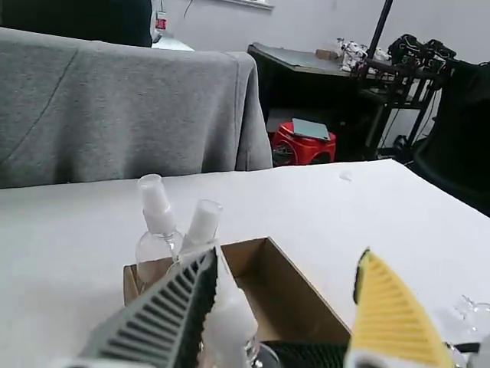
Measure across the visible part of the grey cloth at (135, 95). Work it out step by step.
Actual span ≈ 18.3 cm
Opposite edges: (135, 47), (135, 177)
Apparent span = 177 − 47 = 130 px
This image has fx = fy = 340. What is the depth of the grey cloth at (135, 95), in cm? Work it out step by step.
Distance from the camera = focal length × actual span / apparent span = 340 × 18.3 / 130 = 47.9 cm
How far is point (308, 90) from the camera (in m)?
1.894
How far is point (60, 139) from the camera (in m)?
0.453
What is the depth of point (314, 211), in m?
0.489
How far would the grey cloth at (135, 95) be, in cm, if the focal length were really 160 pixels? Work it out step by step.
Distance from the camera = focal length × actual span / apparent span = 160 × 18.3 / 130 = 22.5 cm
